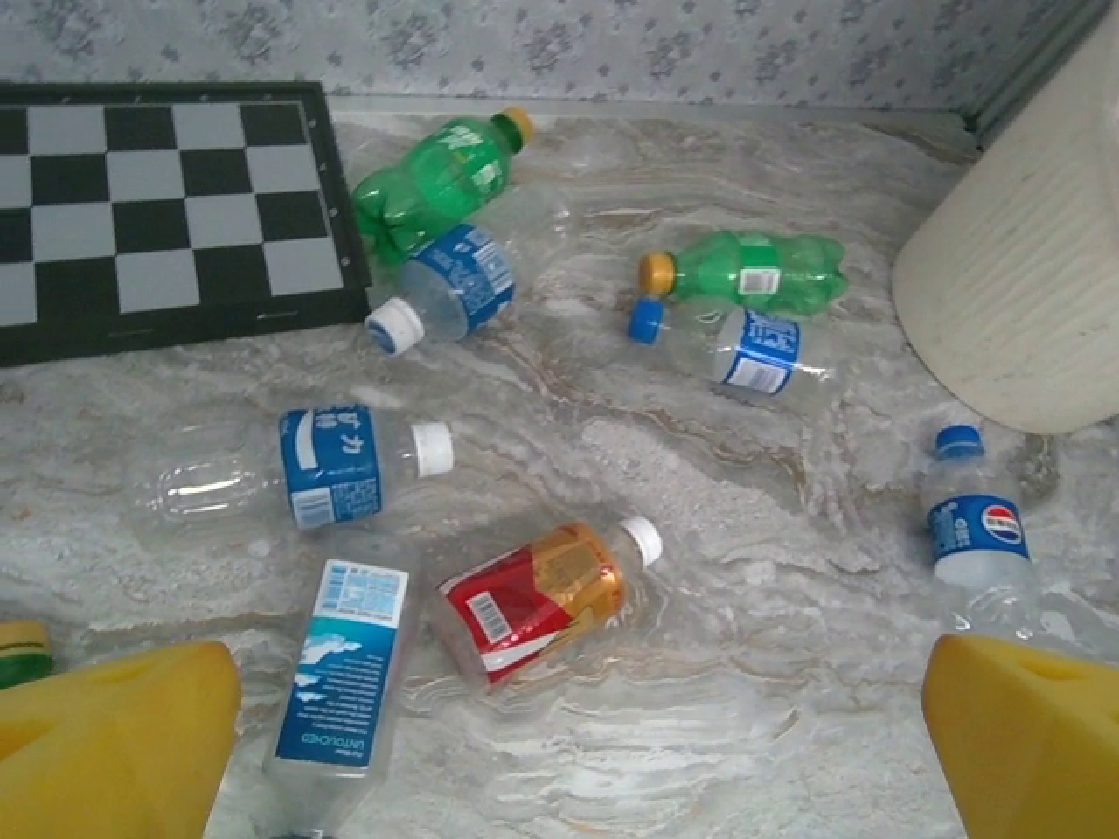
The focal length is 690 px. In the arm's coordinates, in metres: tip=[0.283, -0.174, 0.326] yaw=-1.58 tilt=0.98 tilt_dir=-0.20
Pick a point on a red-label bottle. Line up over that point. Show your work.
Red-label bottle: pixel (534, 600)
Spot straight below the gripper: (420, 769)
Offset right in the picture ≈ 0.045 m
Offset up in the picture ≈ 0.075 m
Picture right, in the arm's axes = (cos(yaw), sin(yaw)) = (cos(-1.58), sin(-1.58)) = (-0.009, -1.000)
Picture up, in the arm's axes = (-sin(yaw), cos(yaw)) = (1.000, -0.009)
Move = offset right × picture right + offset up × picture up = 0.045 × (-0.009, -1.000) + 0.075 × (1.000, -0.009) = (0.075, -0.046) m
New position = tip + move = (0.283, -0.174) + (0.075, -0.046) = (0.358, -0.220) m
Length of the move = √(0.075² + (-0.046)²) = 0.088 m
Lined up before moving (within 0.02 m)? 0.088 ≥ 0.02, so no
